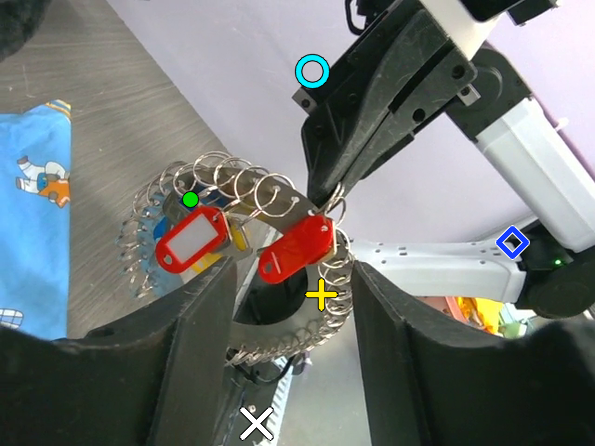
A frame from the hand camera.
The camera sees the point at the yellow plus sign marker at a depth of 20.8 cm.
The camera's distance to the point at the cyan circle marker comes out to 64.1 cm.
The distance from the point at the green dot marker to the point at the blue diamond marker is 37.7 cm.
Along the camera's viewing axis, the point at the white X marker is 40.0 cm out.
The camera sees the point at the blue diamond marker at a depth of 41.5 cm.
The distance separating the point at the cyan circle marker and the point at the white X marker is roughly 55.1 cm.
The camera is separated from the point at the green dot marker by 19.6 cm.
